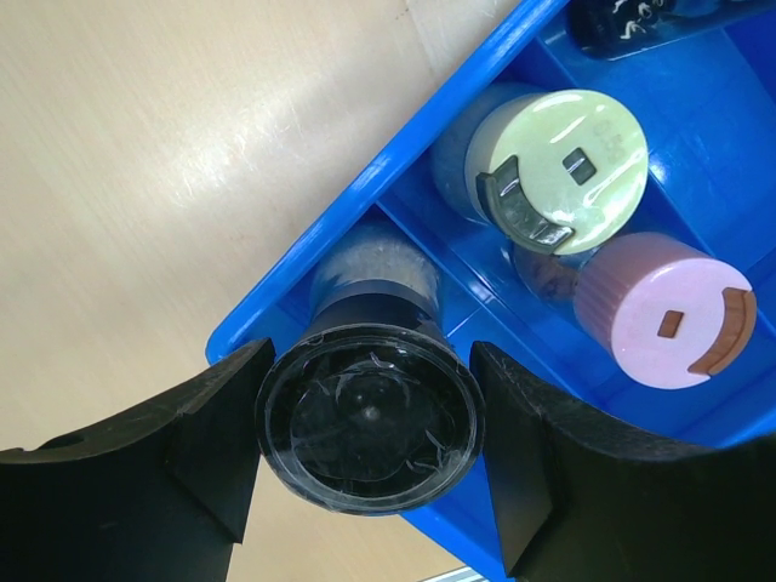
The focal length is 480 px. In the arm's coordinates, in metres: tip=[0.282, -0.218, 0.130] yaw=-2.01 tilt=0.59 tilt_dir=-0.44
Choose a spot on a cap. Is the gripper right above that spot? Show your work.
Cap: pixel (669, 308)
Where the gripper would land: (372, 349)
Offset right in the image ≈ 0.094 m
Offset up in the image ≈ 0.012 m
Image right, in the arm's axes = (cos(yaw), sin(yaw)) = (cos(-2.01), sin(-2.01)) = (-0.425, -0.905)
Image up, in the arm's axes = (-sin(yaw), cos(yaw)) = (0.905, -0.425)
Move = offset right · image right + offset up · image up = 0.094 · (-0.425, -0.905) + 0.012 · (0.905, -0.425) = (-0.029, -0.090) m
Goal = tip + move = (0.282, -0.218) + (-0.029, -0.090) = (0.253, -0.308) m
Length of the move = √((-0.029)² + (-0.090)²) = 0.095 m
Lined up (within 0.02 m)? 0.095 ≥ 0.02, so no
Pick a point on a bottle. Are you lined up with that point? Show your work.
Bottle: pixel (370, 418)
Where the gripper would land: (372, 349)
Offset right in the image ≈ 0.000 m
Offset up in the image ≈ -0.003 m
Image right, in the arm's axes = (cos(yaw), sin(yaw)) = (cos(-2.01), sin(-2.01)) = (-0.425, -0.905)
Image up, in the arm's axes = (-sin(yaw), cos(yaw)) = (0.905, -0.425)
Move = offset right · image right + offset up · image up = 0.000 · (-0.425, -0.905) + (-0.003) · (0.905, -0.425) = (-0.003, 0.001) m
Goal = tip + move = (0.282, -0.218) + (-0.003, 0.001) = (0.279, -0.217) m
Length of the move = √((-0.003)² + 0.001²) = 0.003 m
Lined up (within 0.02 m)? 0.003 < 0.02, so yes
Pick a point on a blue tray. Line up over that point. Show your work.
Blue tray: pixel (699, 91)
Where the gripper would land: (372, 349)
Offset right in the image ≈ 0.156 m
Offset up in the image ≈ 0.087 m
Image right, in the arm's axes = (cos(yaw), sin(yaw)) = (cos(-2.01), sin(-2.01)) = (-0.425, -0.905)
Image up, in the arm's axes = (-sin(yaw), cos(yaw)) = (0.905, -0.425)
Move = offset right · image right + offset up · image up = 0.156 · (-0.425, -0.905) + 0.087 · (0.905, -0.425) = (0.012, -0.178) m
Goal = tip + move = (0.282, -0.218) + (0.012, -0.178) = (0.294, -0.396) m
Length of the move = √(0.012² + (-0.178)²) = 0.178 m
Already lined up (within 0.02 m)? 0.178 ≥ 0.02, so no
